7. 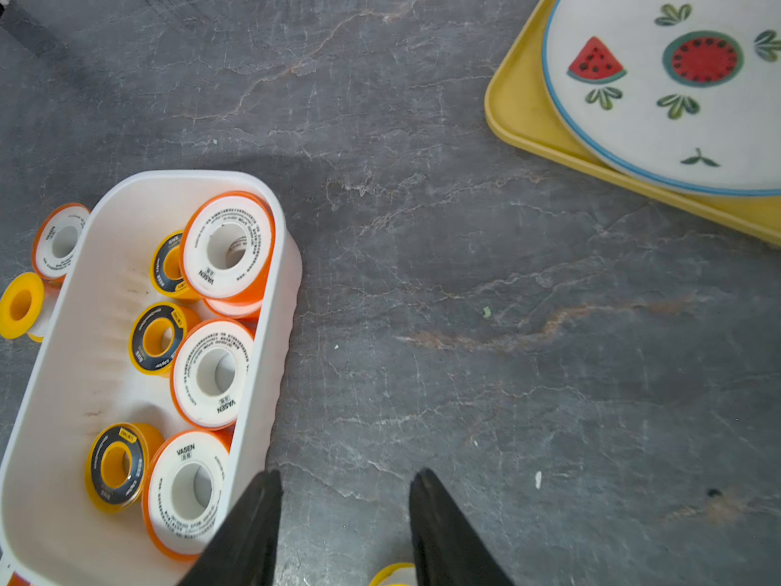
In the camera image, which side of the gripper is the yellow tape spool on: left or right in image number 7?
left
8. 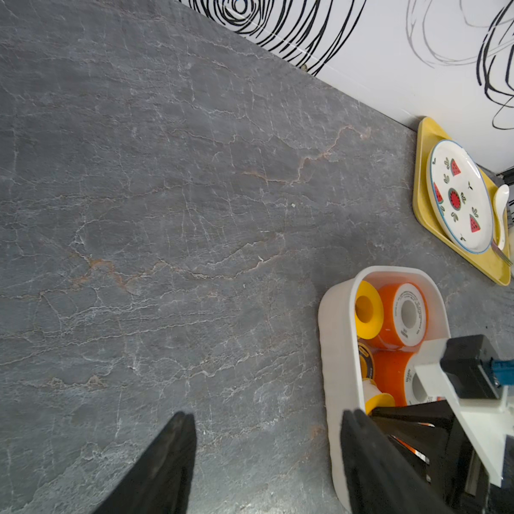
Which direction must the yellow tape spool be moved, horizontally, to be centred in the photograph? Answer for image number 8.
left
